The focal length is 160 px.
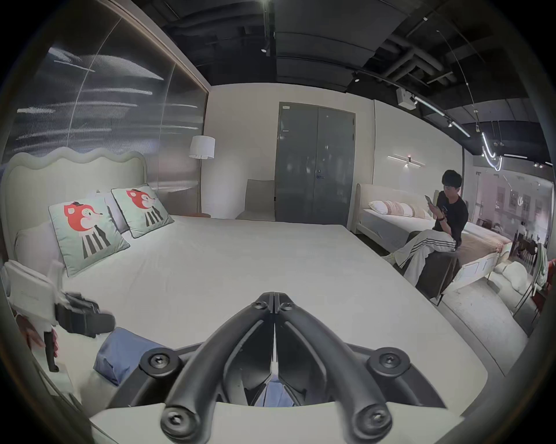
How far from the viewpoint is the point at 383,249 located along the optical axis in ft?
6.537

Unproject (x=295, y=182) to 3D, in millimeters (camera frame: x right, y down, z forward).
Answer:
(308, -721, 2838)

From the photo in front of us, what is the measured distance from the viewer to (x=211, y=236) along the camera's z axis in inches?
37.85

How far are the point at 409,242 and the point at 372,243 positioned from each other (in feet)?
4.083

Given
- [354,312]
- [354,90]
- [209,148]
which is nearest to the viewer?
[354,312]

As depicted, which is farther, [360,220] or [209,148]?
[360,220]

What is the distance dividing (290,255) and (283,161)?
231.4 cm

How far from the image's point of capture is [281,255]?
783 millimetres

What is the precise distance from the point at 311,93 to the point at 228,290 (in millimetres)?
3326

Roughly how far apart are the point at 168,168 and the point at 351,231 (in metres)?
3.262

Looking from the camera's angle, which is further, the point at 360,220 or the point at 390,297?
the point at 360,220

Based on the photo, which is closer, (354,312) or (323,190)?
(354,312)

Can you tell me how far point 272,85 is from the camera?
92.53 inches

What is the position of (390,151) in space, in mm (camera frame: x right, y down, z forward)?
(2268, -1441, 2625)

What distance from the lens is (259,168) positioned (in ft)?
9.044

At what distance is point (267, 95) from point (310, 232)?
2731 millimetres

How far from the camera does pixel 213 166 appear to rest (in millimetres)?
2699

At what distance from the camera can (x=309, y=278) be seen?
0.597 metres

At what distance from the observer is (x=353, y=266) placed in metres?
0.692

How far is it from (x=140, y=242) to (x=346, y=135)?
3.300 m

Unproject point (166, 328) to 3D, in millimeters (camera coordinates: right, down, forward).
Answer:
(-282, 268, 297)

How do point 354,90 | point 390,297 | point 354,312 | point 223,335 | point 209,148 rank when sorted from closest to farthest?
1. point 223,335
2. point 354,312
3. point 390,297
4. point 209,148
5. point 354,90

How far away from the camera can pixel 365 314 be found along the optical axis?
401 millimetres
